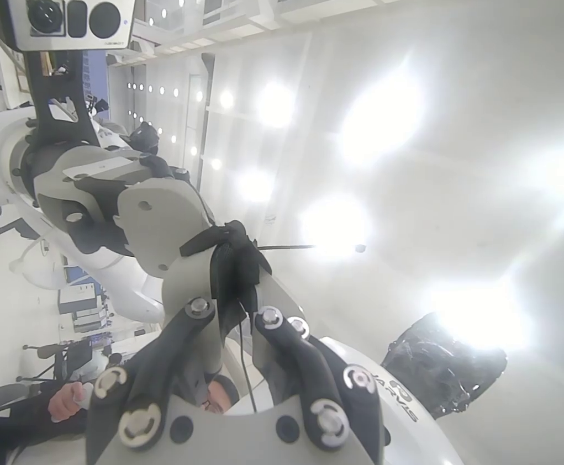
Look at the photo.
Pixel (413, 112) — depth?
The depth is 390cm.
Along the viewing direction, how far away is pixel (301, 256)?
It's about 487cm away.
How far off is pixel (338, 5) from whoever took this picture?
441cm, roughly.
